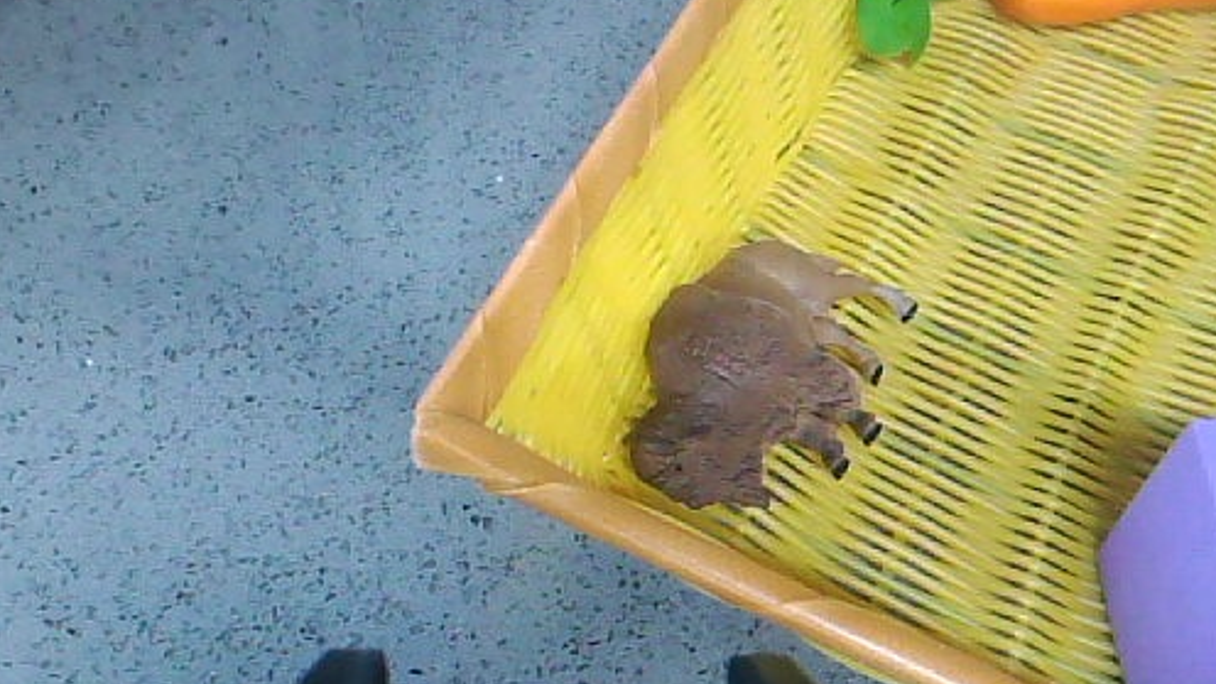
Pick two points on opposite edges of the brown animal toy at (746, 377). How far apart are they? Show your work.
Physical size ≈ 5.8 cm
Edges: (647, 347), (874, 417)
Apparent size = √((874 − 647)² + (417 − 347)²) = 238 px
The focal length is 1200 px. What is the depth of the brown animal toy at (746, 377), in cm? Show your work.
Distance from the camera = focal length × physical size / apparent size = 1200 × 5.8 / 238 = 29.2 cm
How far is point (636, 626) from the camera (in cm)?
30.4
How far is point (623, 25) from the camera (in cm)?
40.7
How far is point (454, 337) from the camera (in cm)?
34.3
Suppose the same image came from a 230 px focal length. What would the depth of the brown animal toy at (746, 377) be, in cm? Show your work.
Distance from the camera = focal length × physical size / apparent size = 230 × 5.8 / 238 = 5.6 cm
